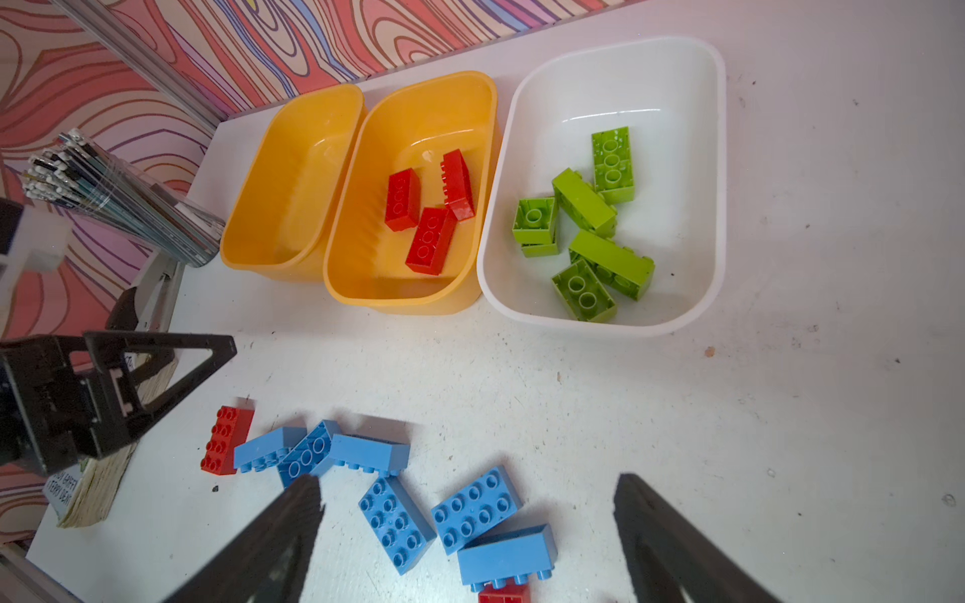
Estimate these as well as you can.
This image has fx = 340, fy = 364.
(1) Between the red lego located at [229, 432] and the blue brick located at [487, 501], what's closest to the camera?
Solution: blue brick
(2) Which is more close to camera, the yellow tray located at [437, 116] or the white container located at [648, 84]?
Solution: white container
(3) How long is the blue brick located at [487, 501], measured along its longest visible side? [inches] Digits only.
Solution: 2.7
